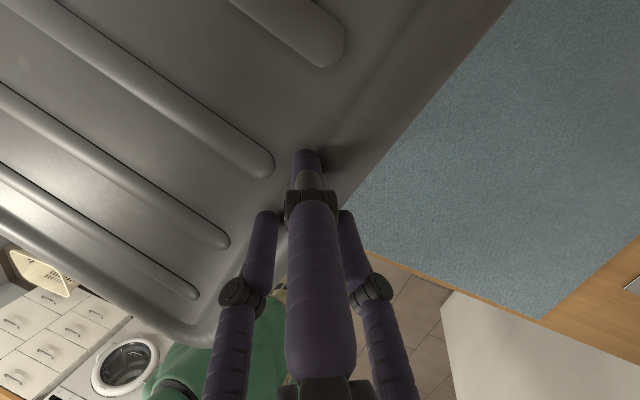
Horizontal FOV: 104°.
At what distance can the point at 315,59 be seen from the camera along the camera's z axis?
0.348 ft

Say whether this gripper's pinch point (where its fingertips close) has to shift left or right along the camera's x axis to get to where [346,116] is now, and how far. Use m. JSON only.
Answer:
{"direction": "right", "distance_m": 0.019}

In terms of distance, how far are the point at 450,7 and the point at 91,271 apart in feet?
0.968

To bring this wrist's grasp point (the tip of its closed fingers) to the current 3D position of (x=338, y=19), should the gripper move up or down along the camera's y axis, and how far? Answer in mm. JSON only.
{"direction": "up", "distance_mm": 80}

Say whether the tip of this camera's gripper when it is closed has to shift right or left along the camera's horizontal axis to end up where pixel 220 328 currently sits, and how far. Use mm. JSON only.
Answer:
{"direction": "left", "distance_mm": 29}

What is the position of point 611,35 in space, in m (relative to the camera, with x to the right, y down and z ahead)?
(0.308, -0.174, 0.264)

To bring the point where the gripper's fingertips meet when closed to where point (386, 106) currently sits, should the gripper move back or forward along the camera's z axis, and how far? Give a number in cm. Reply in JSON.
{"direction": "back", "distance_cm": 2.5}

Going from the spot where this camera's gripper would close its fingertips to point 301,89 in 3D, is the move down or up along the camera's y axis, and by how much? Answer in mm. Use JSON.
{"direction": "up", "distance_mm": 58}

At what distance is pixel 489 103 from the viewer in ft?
1.042

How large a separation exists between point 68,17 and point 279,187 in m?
0.130

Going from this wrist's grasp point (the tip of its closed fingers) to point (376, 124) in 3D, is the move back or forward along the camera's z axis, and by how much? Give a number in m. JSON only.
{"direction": "back", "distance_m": 0.021}

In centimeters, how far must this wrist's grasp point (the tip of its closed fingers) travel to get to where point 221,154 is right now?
5.7

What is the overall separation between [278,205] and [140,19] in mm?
109

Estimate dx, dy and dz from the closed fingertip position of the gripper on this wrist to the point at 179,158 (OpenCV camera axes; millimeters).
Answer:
(-74, -32, 14)

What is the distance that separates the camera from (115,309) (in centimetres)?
243.1

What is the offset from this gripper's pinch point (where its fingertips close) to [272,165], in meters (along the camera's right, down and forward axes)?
(-0.018, -0.026, 0.001)

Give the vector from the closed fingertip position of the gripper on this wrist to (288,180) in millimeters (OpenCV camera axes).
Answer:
(-10, -18, 5)

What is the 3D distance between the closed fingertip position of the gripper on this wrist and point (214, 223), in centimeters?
6.7

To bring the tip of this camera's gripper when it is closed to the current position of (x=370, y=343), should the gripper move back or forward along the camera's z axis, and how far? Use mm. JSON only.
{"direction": "back", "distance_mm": 38}

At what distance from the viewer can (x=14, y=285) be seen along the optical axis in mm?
2946
